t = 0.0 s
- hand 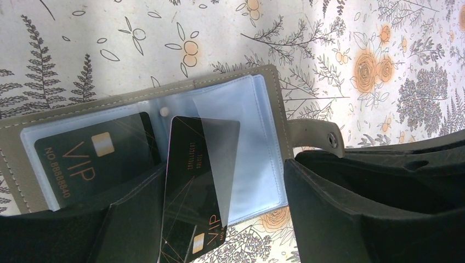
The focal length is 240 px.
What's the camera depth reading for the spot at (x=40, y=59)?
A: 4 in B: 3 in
A
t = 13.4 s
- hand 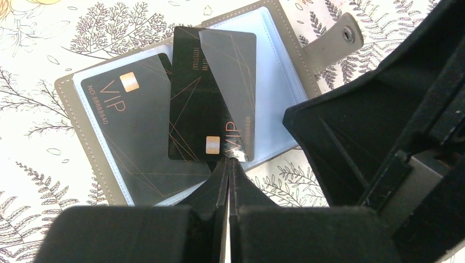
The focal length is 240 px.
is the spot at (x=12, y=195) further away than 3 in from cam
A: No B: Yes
B
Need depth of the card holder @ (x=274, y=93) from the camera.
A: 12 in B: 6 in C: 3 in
B
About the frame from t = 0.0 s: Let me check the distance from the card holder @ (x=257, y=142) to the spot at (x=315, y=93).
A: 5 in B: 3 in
B
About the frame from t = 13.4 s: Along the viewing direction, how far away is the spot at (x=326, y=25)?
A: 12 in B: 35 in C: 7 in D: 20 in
C
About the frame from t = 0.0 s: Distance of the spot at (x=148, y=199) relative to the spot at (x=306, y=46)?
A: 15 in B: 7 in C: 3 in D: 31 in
B
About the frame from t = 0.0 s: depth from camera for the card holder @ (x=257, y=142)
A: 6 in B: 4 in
A
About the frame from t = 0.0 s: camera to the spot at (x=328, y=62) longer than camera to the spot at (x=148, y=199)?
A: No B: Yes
B
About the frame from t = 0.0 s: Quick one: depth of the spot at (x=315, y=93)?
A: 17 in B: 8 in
B
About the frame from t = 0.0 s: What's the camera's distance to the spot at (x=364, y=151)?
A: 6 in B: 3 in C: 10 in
A
